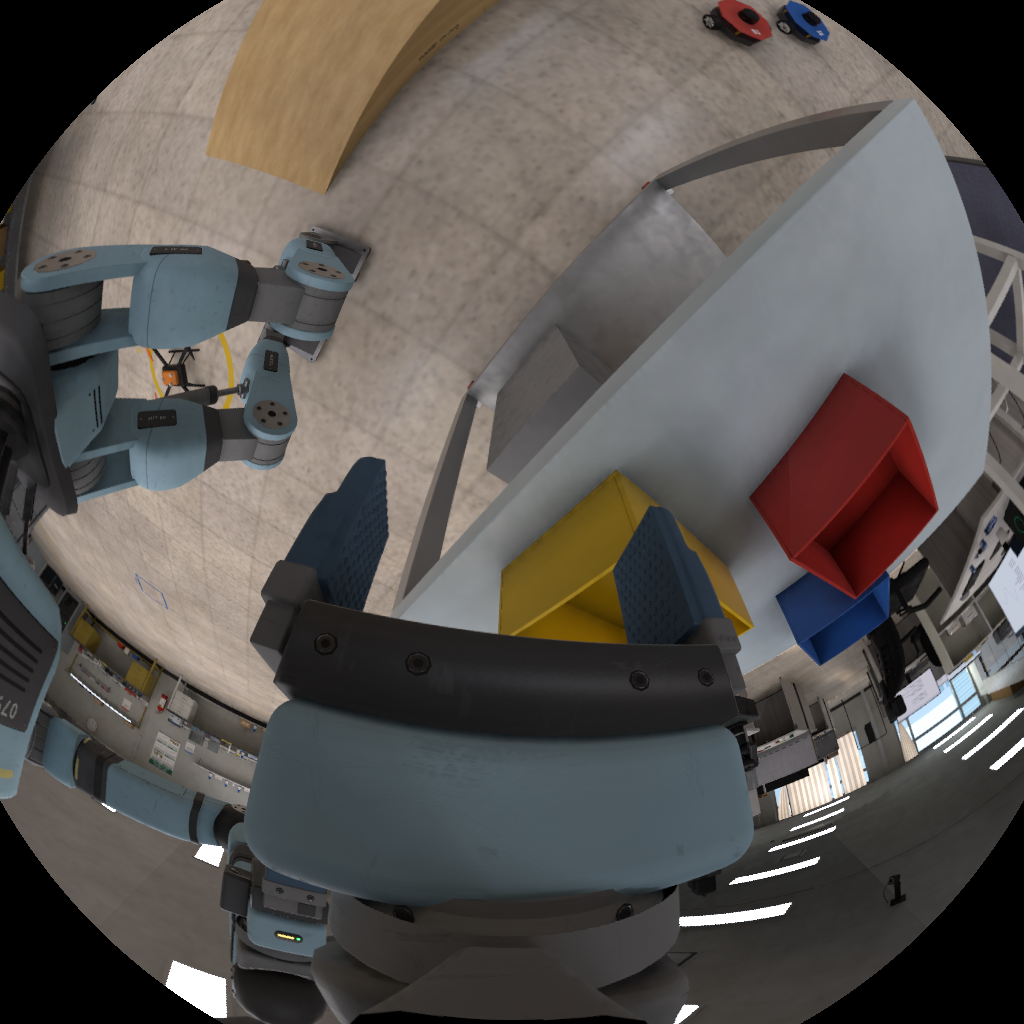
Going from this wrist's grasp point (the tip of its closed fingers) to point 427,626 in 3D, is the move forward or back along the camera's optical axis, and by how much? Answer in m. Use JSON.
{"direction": "back", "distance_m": 0.067}

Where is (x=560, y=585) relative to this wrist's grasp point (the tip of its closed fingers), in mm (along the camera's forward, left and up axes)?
(118, -34, -49)

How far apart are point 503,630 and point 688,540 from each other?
0.176 meters

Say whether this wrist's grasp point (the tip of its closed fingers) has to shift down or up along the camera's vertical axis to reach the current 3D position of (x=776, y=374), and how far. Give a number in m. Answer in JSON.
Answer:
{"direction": "up", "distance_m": 0.107}

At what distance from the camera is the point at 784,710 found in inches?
119.70

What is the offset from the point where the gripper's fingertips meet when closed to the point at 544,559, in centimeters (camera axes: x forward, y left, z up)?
(15.4, -2.6, -3.5)

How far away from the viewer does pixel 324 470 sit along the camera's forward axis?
51.36 inches

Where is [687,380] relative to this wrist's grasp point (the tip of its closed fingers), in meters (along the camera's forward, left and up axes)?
(0.082, -0.121, 0.095)

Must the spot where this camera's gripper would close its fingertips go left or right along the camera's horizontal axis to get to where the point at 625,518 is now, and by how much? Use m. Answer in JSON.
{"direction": "right", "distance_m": 0.075}

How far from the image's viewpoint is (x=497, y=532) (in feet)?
1.010

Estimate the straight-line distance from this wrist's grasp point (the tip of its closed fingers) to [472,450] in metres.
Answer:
1.148

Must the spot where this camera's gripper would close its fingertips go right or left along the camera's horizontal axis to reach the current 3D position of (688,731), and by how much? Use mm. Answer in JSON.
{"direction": "right", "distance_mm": 35}

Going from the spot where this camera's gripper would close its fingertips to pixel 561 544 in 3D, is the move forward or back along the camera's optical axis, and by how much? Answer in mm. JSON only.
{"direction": "forward", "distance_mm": 144}

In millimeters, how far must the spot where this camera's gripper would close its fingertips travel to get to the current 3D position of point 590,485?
157

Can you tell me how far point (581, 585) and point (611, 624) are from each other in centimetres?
19.8

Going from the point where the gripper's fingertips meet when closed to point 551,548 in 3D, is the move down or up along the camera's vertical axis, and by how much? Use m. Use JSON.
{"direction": "down", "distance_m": 0.026}

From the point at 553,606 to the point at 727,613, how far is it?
20.7 centimetres

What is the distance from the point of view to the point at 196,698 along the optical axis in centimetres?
463.4

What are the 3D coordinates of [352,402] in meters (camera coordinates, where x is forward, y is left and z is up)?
(1.119, 0.561, 0.385)

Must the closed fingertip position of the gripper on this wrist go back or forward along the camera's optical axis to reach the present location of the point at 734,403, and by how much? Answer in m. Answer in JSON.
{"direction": "forward", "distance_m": 0.089}
